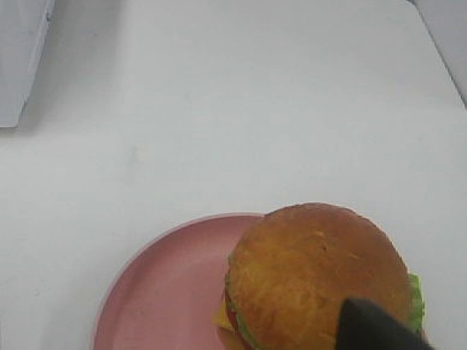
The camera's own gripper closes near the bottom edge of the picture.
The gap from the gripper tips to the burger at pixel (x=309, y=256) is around 216 mm.
